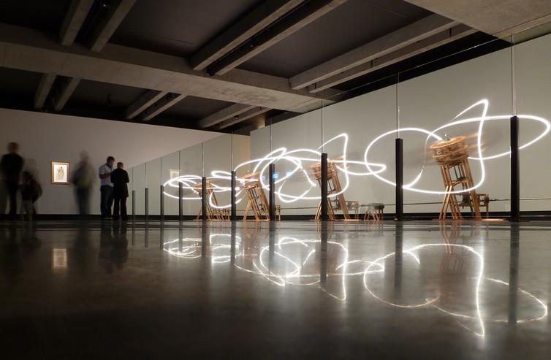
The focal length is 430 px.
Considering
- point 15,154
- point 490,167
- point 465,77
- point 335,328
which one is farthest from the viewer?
point 465,77

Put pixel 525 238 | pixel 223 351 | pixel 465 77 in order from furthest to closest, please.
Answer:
pixel 465 77 → pixel 525 238 → pixel 223 351

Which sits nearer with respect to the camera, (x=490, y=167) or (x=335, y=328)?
(x=335, y=328)

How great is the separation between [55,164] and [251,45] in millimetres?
8500

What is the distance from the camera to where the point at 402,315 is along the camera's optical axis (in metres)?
0.30

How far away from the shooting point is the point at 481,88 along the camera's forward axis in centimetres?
633

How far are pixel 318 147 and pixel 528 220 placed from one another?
116 inches

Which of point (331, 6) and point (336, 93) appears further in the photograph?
point (336, 93)

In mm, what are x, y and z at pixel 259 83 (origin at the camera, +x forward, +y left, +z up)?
(10547, 386, 2370)

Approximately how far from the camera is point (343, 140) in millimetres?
6121

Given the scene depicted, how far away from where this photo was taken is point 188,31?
27.2ft

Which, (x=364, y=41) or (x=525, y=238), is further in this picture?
(x=364, y=41)

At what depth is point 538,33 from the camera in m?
4.19

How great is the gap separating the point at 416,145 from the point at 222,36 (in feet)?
15.4

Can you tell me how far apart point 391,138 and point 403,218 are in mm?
1017

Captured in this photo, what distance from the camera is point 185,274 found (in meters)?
0.53

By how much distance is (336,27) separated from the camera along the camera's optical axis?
826 cm

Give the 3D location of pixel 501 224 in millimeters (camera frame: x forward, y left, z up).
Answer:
(3582, -1888, -372)

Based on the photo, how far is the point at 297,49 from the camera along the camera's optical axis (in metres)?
9.26

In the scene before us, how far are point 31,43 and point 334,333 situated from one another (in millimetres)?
9339

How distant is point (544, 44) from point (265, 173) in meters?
4.85

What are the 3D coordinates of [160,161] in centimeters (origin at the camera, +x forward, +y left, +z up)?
(1127, 302, 50)

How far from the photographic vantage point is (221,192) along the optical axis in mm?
9273
